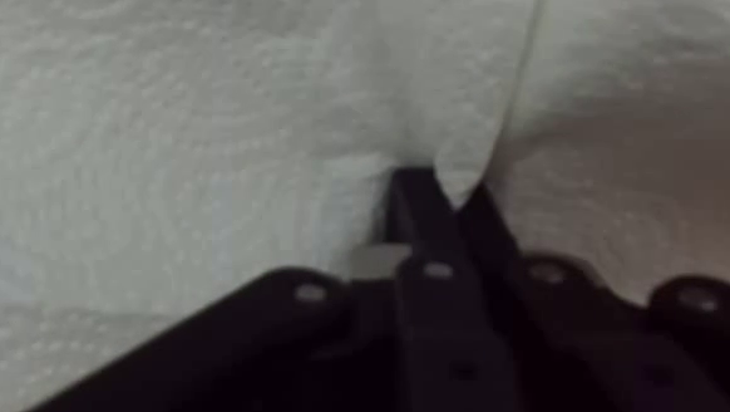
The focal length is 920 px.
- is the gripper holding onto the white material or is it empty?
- holding the white material
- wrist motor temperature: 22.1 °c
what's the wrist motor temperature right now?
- 22.1 °c
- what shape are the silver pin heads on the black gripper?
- round
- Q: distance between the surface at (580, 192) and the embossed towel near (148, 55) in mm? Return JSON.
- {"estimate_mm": 79}
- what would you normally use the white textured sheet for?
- wiping up spills
